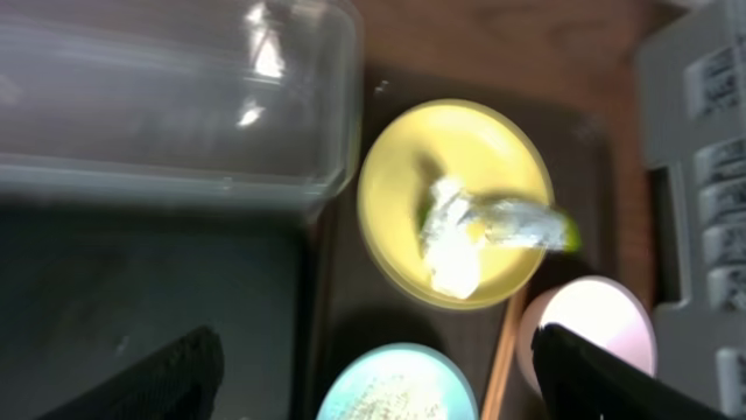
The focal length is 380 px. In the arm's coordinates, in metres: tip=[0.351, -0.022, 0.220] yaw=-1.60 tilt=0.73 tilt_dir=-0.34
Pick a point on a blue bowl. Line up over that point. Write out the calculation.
Blue bowl: pixel (405, 359)
Going straight down, the gripper lands at: (300, 311)
Offset right in the image ≈ 0.088 m
Offset up in the image ≈ -0.038 m
Image right, in the arm's axes = (cos(yaw), sin(yaw)) = (cos(-1.60), sin(-1.60)) = (-0.029, -1.000)
Image up, in the arm's axes = (-sin(yaw), cos(yaw)) = (1.000, -0.029)
Move = offset right × image right + offset up × image up = 0.088 × (-0.029, -1.000) + (-0.038) × (1.000, -0.029) = (-0.041, -0.087) m
New position = tip + move = (0.351, -0.022) + (-0.041, -0.087) = (0.310, -0.109) m
Distance to move = √((-0.041)² + (-0.087)²) = 0.096 m
Lined up before the move (within 0.02 m)? 0.096 ≥ 0.02, so no
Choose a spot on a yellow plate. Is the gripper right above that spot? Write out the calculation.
Yellow plate: pixel (451, 139)
Going straight down, the gripper lands at: (300, 311)
Offset right in the image ≈ 0.132 m
Offset up in the image ≈ 0.161 m
Image right, in the arm's axes = (cos(yaw), sin(yaw)) = (cos(-1.60), sin(-1.60)) = (-0.029, -1.000)
Image up, in the arm's axes = (-sin(yaw), cos(yaw)) = (1.000, -0.029)
Move = offset right × image right + offset up × image up = 0.132 × (-0.029, -1.000) + 0.161 × (1.000, -0.029) = (0.157, -0.137) m
New position = tip + move = (0.351, -0.022) + (0.157, -0.137) = (0.508, -0.159) m
Distance to move = √(0.157² + (-0.137)²) = 0.208 m
Lined up (within 0.02 m)? 0.208 ≥ 0.02, so no
